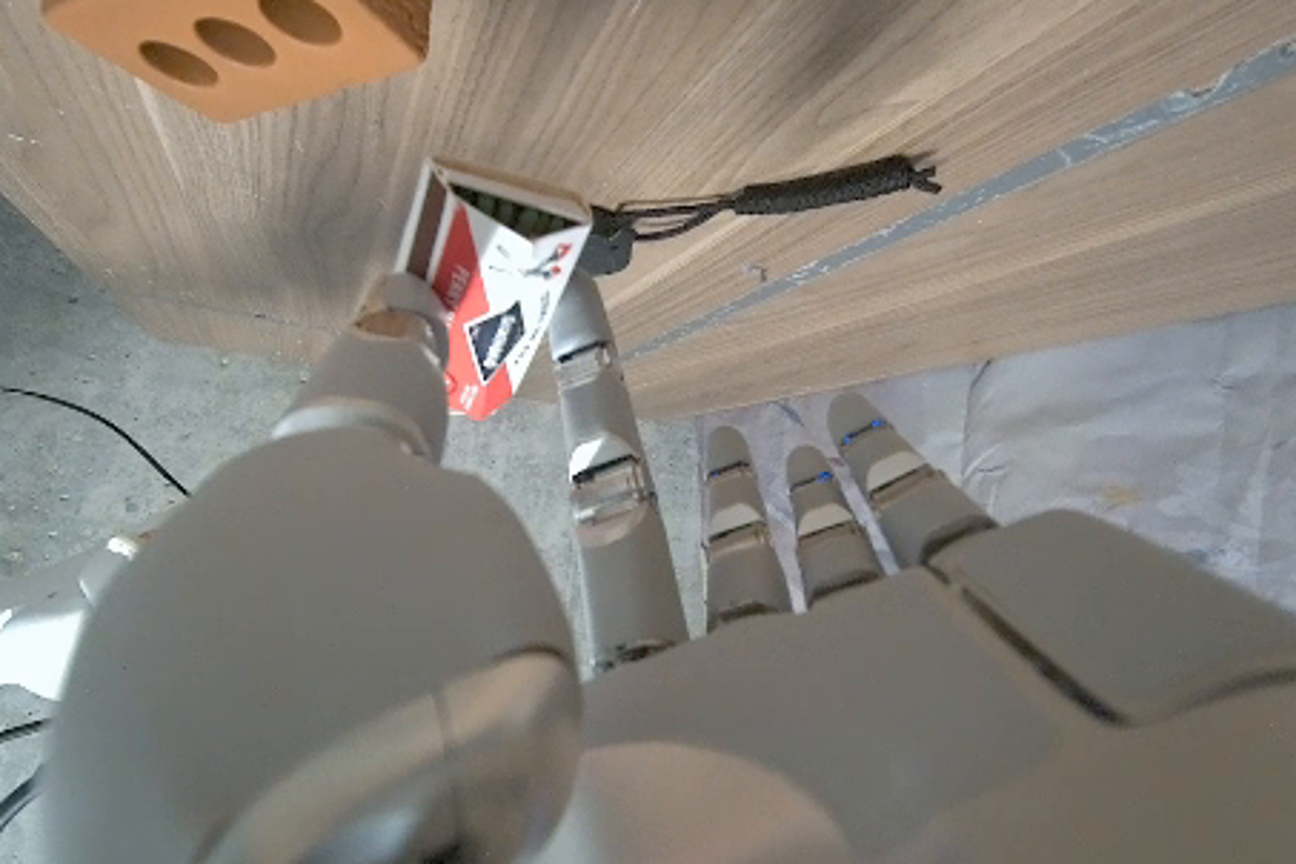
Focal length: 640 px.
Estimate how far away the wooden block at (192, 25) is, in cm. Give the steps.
Real span ≈ 11.0 cm
Edge pixels: (50, 25), (427, 25)
Apparent span = 427 - 50 = 377 px
Distance from the camera = focal length * real span / apparent span = 640 * 11.0 / 377 = 18.7 cm
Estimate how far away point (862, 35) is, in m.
0.217
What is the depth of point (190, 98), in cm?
21.5
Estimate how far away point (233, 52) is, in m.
0.194
